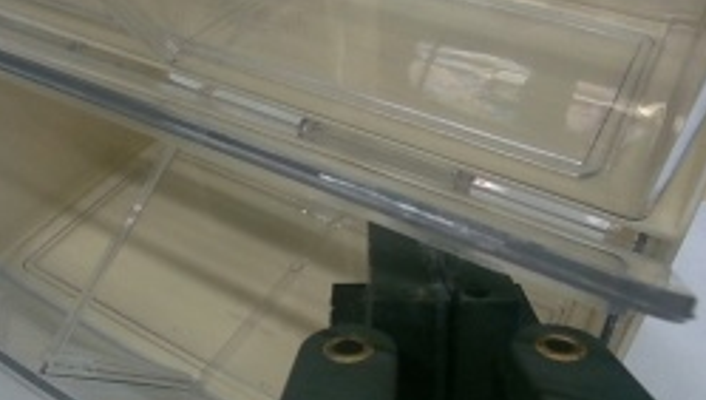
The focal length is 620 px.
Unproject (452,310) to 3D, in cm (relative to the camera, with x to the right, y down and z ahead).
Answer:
(1.4, 1.5, 8.4)

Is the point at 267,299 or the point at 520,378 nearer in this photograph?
the point at 520,378

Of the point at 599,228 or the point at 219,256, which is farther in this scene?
the point at 219,256

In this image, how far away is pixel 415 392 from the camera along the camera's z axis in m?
0.083

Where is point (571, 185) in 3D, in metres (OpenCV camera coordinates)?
(0.049, -0.003, 0.139)

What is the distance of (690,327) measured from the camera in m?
0.260

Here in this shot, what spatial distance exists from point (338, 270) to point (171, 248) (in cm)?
8.3

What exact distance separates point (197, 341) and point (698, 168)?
20.8cm

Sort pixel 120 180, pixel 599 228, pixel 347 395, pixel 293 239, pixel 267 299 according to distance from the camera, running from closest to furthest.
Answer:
pixel 347 395 → pixel 599 228 → pixel 267 299 → pixel 293 239 → pixel 120 180

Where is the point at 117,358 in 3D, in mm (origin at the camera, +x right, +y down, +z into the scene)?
(-99, 67, 260)

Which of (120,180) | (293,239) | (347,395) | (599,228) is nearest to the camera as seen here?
(347,395)

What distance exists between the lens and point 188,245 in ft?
0.985

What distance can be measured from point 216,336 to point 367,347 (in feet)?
0.660

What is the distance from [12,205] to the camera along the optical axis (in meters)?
0.296

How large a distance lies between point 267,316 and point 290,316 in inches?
0.39

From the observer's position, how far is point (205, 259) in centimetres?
29.4

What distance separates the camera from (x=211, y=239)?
302mm

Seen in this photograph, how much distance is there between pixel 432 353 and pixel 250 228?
0.758 feet

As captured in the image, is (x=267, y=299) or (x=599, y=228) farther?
(x=267, y=299)

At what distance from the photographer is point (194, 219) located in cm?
31.2

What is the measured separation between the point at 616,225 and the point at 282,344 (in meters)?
0.178

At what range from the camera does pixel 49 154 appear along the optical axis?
0.301 metres

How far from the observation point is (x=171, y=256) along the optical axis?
296 mm
